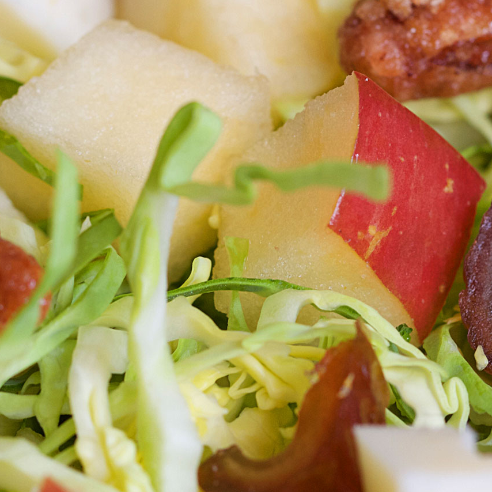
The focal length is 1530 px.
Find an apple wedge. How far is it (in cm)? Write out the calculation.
Location: (352, 224)
Edges: (225, 208), (472, 221)
Apparent span = √((472 - 225)² + (221 - 208)²) = 247 px
Real span ≈ 2.2 cm
Distance = focal length · real span / apparent span = 1530 · 2.2 / 247 = 13.6 cm
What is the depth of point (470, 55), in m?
0.153
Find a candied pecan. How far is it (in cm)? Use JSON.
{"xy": [479, 7], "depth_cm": 15.2}
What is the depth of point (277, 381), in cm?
13.1
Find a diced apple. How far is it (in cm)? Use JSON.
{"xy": [129, 123], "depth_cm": 14.0}
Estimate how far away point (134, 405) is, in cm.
12.8
